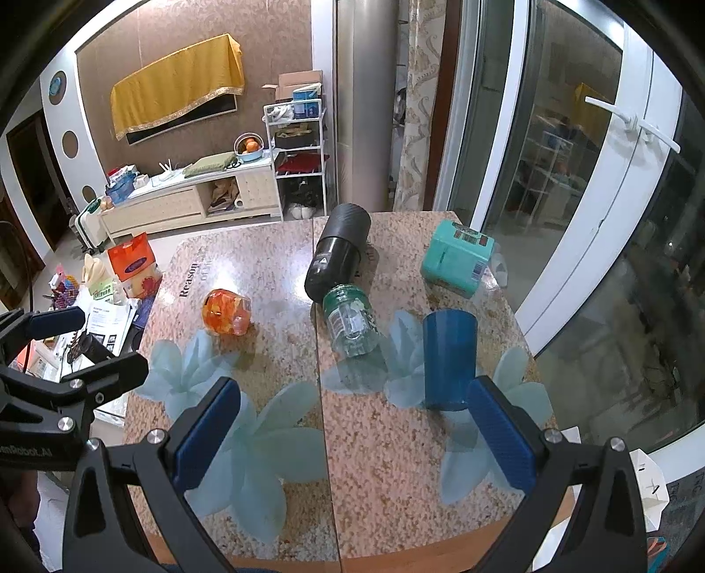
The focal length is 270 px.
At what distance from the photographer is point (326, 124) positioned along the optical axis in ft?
4.507

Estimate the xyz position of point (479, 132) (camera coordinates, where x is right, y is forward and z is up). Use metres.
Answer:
(0.703, 1.198, 0.956)

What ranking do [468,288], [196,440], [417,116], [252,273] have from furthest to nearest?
[417,116] → [252,273] → [468,288] → [196,440]

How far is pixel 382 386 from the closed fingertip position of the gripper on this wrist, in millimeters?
221

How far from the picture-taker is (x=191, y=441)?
67 millimetres

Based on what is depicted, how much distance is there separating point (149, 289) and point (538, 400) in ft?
3.633

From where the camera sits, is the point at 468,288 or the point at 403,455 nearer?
the point at 403,455

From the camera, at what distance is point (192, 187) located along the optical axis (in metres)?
1.516

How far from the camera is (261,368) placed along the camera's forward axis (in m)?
0.347

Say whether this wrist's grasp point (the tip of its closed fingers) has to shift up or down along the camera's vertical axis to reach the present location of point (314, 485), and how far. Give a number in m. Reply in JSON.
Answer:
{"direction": "down", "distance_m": 0.176}

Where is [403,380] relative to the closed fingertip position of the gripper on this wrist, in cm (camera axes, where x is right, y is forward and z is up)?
(6.3, 21.1, -6.8)

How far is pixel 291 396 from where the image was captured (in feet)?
1.065

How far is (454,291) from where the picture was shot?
420 mm

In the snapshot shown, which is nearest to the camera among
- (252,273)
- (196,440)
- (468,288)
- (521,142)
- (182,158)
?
(196,440)

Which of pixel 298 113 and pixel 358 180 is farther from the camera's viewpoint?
pixel 358 180

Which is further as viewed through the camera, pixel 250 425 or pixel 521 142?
pixel 521 142

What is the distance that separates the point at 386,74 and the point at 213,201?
1.509m

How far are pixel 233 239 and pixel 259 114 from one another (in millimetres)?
1539

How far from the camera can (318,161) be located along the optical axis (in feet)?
5.174

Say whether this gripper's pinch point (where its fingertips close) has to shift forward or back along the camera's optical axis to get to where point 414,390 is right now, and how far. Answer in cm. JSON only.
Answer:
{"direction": "forward", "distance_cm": 20.1}

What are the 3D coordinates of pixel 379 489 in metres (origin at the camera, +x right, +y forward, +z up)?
(0.028, 0.252, -0.215)

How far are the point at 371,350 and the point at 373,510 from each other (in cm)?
20.8

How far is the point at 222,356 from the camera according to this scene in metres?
0.357

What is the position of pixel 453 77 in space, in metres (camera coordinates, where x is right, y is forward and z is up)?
(0.514, 0.988, 1.171)

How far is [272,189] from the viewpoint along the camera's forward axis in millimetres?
1616

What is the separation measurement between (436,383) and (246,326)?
0.276m

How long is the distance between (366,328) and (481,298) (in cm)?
23.1
